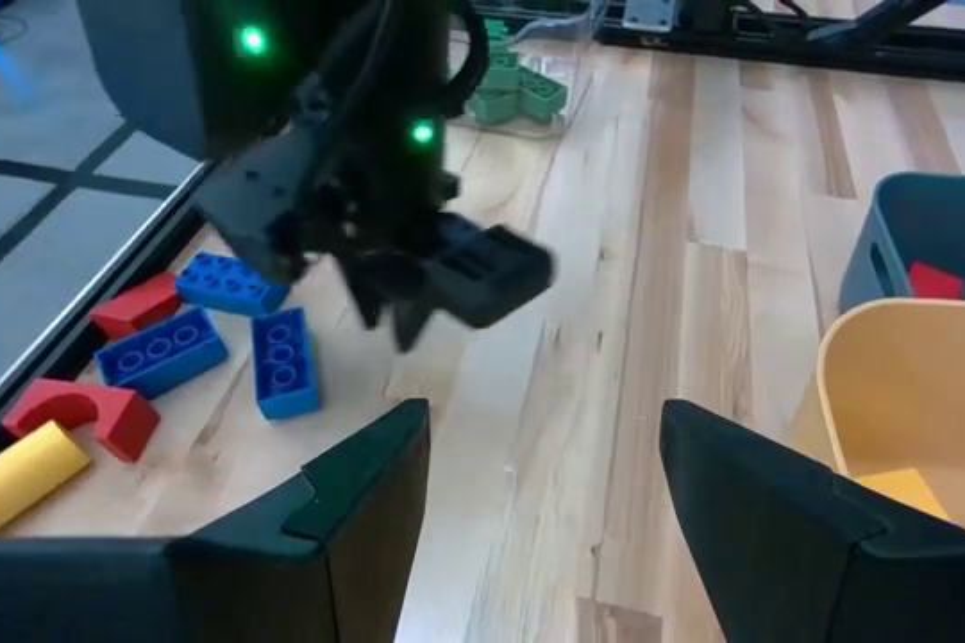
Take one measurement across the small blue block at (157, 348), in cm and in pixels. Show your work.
True size ≈ 4.0 cm
Endpoints: (148, 327), (174, 386)
Apparent size = √((174 − 148)² + (386 − 327)²) = 64 px
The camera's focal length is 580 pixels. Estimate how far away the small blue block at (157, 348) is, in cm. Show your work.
Distance from the camera = focal length × true size / apparent size = 580 × 4.0 / 64 = 36.2 cm
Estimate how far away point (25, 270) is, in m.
1.574
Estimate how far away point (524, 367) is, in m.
0.353
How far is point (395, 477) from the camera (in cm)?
8.1
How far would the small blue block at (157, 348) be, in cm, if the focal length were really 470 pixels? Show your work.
Distance from the camera = focal length × true size / apparent size = 470 × 4.0 / 64 = 29.4 cm
